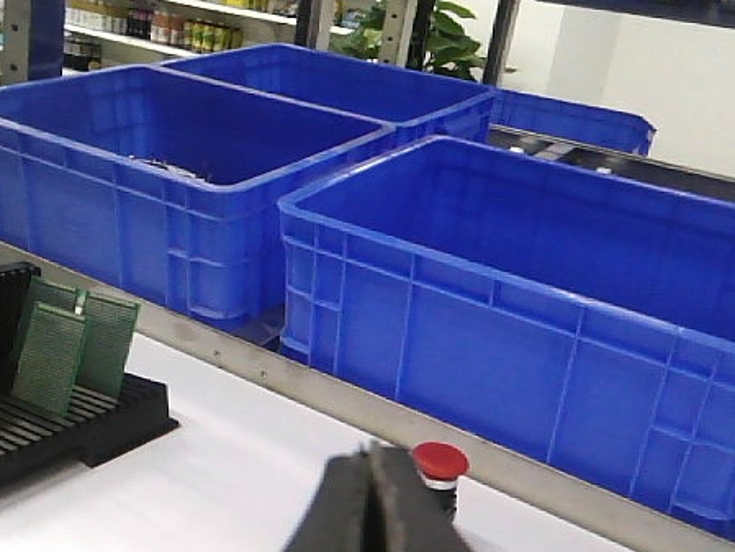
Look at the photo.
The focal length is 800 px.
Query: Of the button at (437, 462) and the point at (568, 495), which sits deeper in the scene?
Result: the point at (568, 495)
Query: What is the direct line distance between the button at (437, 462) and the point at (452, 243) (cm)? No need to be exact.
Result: ~46 cm
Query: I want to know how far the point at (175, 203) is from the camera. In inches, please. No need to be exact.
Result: ~30 in
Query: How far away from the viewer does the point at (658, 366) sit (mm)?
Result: ~567 mm
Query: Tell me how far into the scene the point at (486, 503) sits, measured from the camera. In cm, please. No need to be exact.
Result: ~64 cm
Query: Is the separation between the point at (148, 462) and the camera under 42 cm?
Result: no
